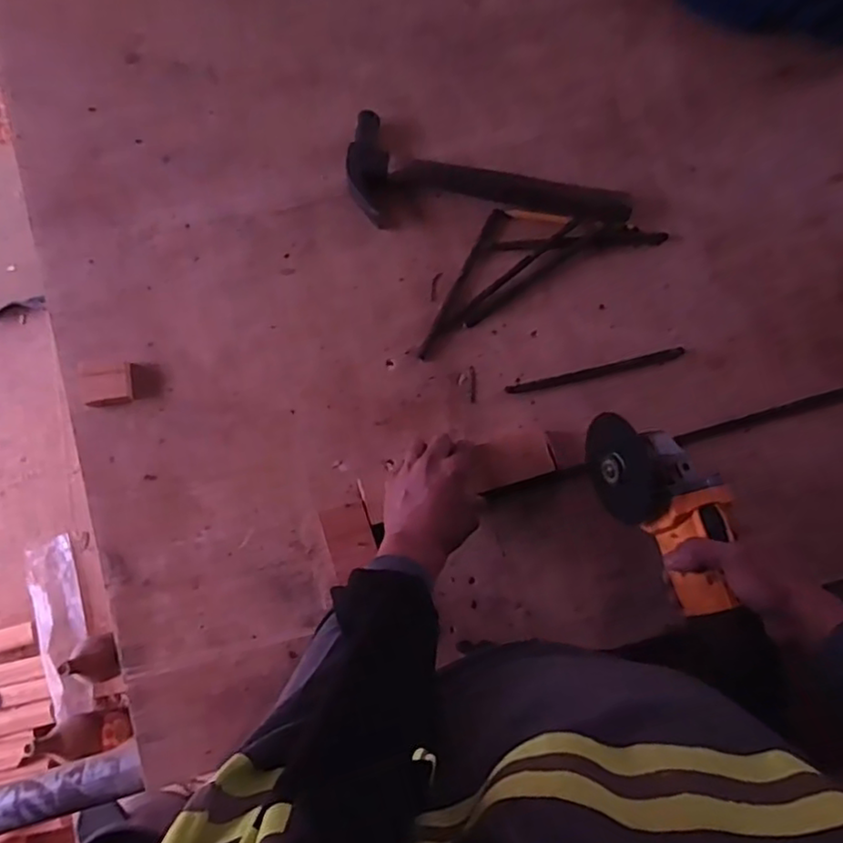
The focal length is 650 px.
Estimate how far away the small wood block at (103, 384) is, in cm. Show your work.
Endpoints: (78, 384), (133, 384)
Physical size ≈ 5.9 cm
Size in the image = 133 − 78 = 55 px
Distance = focal length × physical size / size in the image = 650 × 5.9 / 55 = 69.7 cm
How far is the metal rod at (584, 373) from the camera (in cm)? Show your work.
Endpoints: (505, 393), (685, 351)
Physical size ≈ 20.2 cm
Size in the image = √((685 − 505)² + (393 − 351)²) = 185 px
Distance = focal length × physical size / size in the image = 650 × 20.2 / 185 = 71.0 cm
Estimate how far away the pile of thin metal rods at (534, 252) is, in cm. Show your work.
Endpoints: (416, 354), (667, 233)
Physical size ≈ 31.1 cm
Size in the image = √((667 − 416)² + (354 − 233)²) = 279 px
Distance = focal length × physical size / size in the image = 650 × 31.1 / 279 = 72.5 cm
